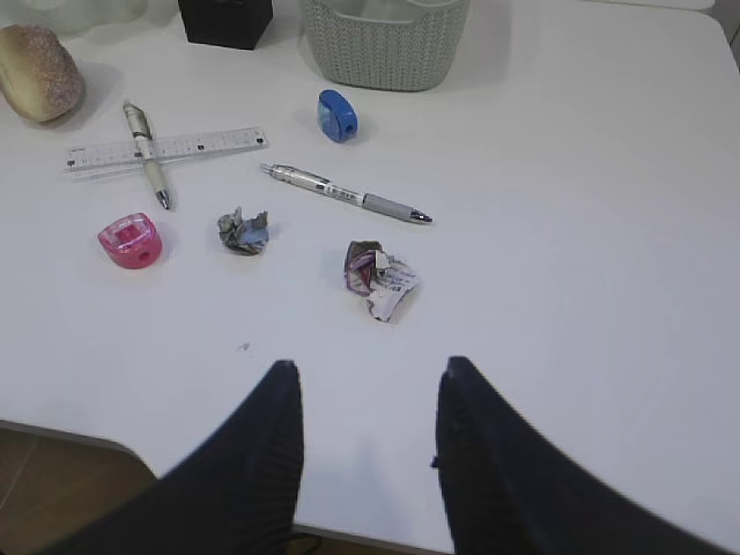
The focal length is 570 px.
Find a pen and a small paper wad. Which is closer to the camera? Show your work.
Pen: pixel (298, 178), depth ≈ 46.0 cm
Small paper wad: pixel (376, 276), depth ≈ 39.2 cm
Comparison: 39.2 < 46.0
Answer: small paper wad
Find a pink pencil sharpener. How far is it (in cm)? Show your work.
Position in the image: (132, 243)
Edges: (120, 220), (143, 267)
Size in the image = √((143 - 120)² + (267 - 220)²) = 52 px
Physical size ≈ 3.9 cm
Distance from the camera = focal length × physical size / size in the image = 570 × 3.9 / 52 = 42.8 cm
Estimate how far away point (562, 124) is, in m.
0.516
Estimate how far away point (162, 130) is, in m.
0.509
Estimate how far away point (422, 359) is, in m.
0.369
